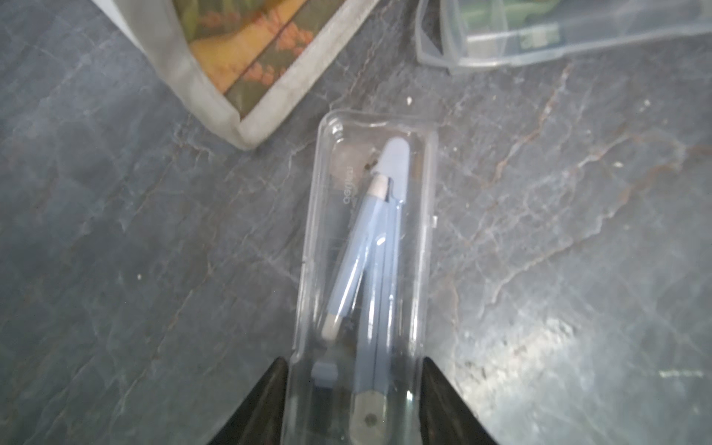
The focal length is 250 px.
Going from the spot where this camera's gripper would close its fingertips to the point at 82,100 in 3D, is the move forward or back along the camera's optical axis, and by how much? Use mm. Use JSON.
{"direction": "forward", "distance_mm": 22}

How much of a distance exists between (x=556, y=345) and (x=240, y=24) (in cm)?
16.7

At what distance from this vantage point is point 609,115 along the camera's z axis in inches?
4.06

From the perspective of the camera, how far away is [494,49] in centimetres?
9.7

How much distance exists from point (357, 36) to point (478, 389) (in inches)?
5.81

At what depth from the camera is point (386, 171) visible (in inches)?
3.75

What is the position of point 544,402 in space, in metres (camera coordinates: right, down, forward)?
(0.072, 0.063, 0.094)

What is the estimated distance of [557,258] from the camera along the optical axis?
0.324 feet

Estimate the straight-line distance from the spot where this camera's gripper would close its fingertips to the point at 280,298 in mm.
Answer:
38

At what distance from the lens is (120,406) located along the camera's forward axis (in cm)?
10.3

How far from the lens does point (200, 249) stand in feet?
0.352

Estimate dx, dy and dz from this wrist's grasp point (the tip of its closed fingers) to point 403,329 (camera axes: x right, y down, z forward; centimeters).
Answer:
(1.9, -1.2, 0.3)

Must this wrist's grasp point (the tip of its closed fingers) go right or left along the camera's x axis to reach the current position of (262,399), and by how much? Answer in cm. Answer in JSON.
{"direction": "left", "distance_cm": 2.6}

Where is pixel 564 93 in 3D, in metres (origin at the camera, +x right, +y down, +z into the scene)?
(0.089, -0.052, 0.105)

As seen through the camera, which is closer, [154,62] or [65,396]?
[154,62]

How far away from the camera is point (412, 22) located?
0.111 meters

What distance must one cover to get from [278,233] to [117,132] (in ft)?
0.291

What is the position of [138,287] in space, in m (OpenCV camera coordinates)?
(-0.093, 0.025, 0.107)

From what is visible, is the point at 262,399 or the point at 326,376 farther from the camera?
the point at 326,376

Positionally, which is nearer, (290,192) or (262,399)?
(262,399)

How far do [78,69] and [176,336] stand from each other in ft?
0.422

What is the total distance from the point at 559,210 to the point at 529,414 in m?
0.075

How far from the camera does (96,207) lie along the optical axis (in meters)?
0.112

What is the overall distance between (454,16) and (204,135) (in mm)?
114

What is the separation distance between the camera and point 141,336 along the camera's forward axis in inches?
4.13
